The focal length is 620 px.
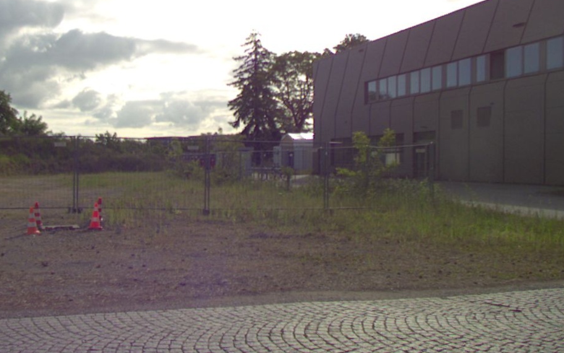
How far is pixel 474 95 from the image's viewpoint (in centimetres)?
3704

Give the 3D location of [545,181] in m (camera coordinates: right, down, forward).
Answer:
(12.66, 0.20, 32.60)

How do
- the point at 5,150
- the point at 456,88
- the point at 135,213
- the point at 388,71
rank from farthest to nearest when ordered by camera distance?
the point at 5,150 > the point at 388,71 > the point at 456,88 > the point at 135,213

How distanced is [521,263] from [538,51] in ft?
84.4

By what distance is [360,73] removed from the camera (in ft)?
160

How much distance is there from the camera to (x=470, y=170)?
37.5m

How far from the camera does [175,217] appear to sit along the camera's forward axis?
603 inches

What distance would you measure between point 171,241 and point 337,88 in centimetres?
4185

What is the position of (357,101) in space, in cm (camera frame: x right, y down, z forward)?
(559, -563, 4883)

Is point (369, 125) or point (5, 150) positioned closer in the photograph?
point (369, 125)

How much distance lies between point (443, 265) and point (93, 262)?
5.20 m

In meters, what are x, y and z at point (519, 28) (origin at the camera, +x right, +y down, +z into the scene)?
(11.98, -7.36, 33.79)

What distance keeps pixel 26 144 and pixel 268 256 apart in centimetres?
6384

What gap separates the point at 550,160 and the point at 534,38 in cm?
601

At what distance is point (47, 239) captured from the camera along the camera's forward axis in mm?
10931

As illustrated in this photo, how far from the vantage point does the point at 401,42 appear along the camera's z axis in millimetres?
43616

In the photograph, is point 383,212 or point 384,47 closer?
point 383,212

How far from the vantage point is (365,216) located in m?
16.6

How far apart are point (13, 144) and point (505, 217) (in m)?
61.3

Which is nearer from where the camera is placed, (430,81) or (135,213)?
(135,213)

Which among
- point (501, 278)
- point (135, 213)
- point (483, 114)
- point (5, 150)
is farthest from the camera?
point (5, 150)

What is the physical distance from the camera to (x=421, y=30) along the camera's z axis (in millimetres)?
41440

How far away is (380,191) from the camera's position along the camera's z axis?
2140 centimetres
